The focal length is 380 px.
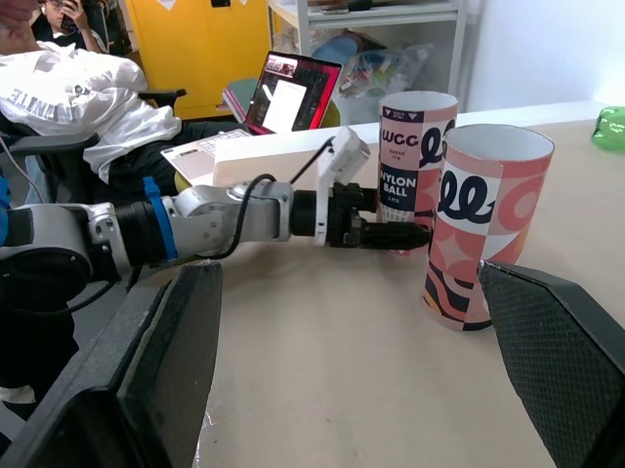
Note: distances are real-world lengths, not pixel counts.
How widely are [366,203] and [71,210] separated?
0.274 metres

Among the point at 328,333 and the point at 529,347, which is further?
the point at 328,333

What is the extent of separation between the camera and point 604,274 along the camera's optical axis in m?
0.349

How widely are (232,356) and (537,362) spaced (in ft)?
0.850

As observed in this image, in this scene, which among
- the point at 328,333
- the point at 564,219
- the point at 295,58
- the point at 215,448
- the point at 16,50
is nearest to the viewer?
the point at 215,448

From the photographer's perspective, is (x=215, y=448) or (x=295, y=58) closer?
(x=215, y=448)

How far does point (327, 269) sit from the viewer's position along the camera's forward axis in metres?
0.380

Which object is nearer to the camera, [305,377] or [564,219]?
[305,377]

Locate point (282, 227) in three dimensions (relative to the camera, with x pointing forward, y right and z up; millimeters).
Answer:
(382, -32, 10)

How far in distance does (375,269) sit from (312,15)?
904mm

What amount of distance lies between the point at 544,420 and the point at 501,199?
0.188 m

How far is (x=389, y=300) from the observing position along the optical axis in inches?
13.29

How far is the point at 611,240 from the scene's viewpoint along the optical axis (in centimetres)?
39.2

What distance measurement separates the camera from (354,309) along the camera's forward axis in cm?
33.3

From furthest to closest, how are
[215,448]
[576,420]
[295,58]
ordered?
[295,58] → [215,448] → [576,420]

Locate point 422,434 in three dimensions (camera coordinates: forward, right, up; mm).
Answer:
(239, 68, -125)

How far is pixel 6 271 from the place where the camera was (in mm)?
282

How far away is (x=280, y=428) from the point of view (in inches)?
9.84

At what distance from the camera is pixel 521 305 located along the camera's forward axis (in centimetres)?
8.3

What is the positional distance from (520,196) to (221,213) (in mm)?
248

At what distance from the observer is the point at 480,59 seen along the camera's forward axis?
1.075 m

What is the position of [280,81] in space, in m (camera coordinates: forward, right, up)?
(0.876, -0.078, 0.361)

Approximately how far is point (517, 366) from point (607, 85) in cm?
90.1
